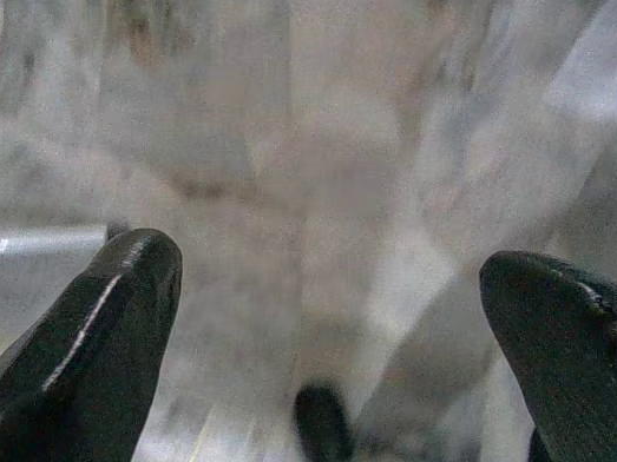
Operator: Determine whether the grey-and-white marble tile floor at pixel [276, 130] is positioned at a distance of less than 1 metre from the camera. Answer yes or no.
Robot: Yes
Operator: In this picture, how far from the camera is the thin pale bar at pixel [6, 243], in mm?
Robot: 647 millimetres
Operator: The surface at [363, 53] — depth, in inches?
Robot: 31.6 inches
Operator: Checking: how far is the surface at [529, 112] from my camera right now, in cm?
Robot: 77.5 centimetres
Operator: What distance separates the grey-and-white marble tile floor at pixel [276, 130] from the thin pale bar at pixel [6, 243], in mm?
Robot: 414 millimetres
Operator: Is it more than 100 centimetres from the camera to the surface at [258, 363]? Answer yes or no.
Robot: No
